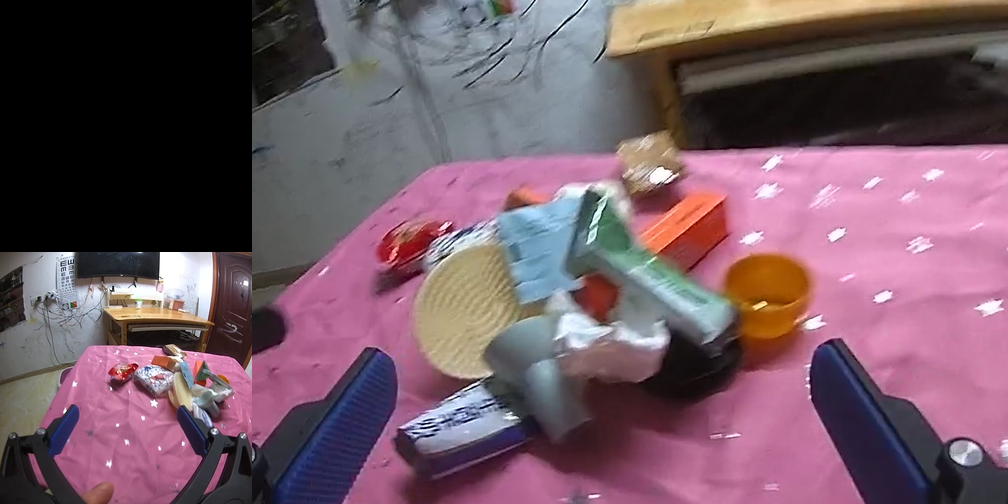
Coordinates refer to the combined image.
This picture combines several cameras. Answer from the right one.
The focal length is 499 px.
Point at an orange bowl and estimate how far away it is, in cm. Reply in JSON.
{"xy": [768, 295], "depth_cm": 22.3}
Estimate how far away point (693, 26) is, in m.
0.879
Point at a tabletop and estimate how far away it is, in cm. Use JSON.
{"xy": [962, 274], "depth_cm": 19.4}
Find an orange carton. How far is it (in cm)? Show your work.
Position in the image: (691, 226)
Edge pixels: (673, 207), (709, 250)
Apparent size = √((709 - 673)² + (250 - 207)²) = 56 px
Real size ≈ 3.1 cm
Depth = focal length × real size / apparent size = 499 × 3.1 / 56 = 27.6 cm
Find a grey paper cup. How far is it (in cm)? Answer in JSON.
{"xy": [545, 372], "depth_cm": 18.7}
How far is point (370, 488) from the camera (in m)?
0.178
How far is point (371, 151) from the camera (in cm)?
169.0
